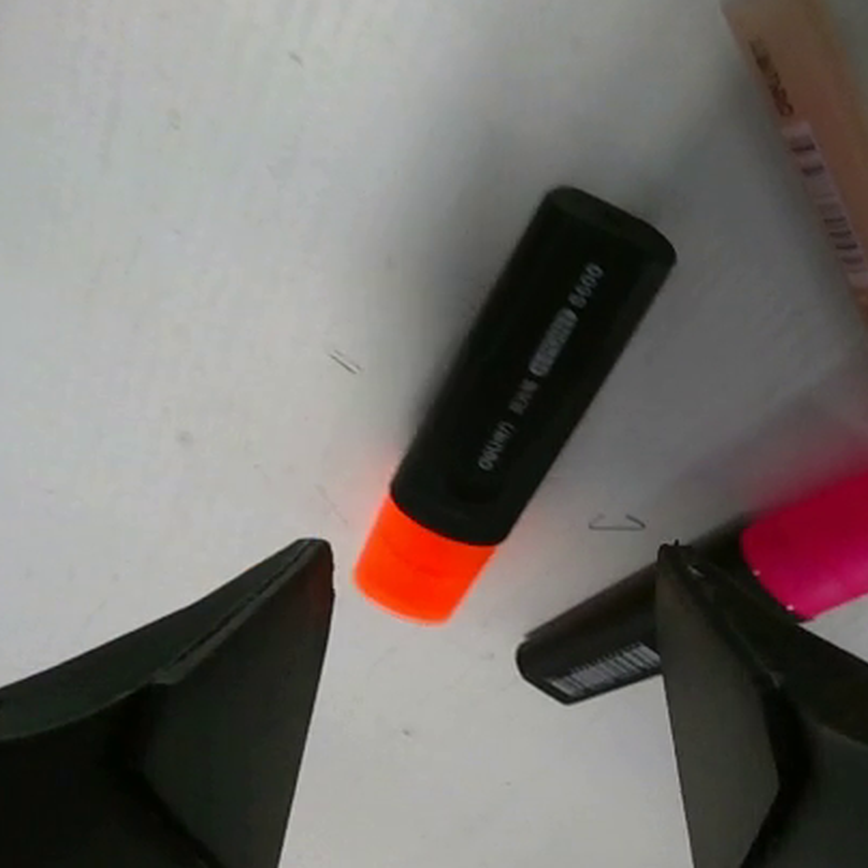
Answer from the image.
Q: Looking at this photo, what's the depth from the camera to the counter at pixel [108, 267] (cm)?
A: approx. 16.1 cm
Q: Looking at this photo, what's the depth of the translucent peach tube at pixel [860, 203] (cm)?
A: approx. 12.4 cm
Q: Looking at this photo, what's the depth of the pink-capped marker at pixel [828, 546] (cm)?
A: approx. 16.3 cm
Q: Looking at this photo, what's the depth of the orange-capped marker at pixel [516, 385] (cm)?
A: approx. 14.9 cm
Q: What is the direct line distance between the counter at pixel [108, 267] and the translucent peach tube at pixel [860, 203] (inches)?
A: approx. 5.3 in
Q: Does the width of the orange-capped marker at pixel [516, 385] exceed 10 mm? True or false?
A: true
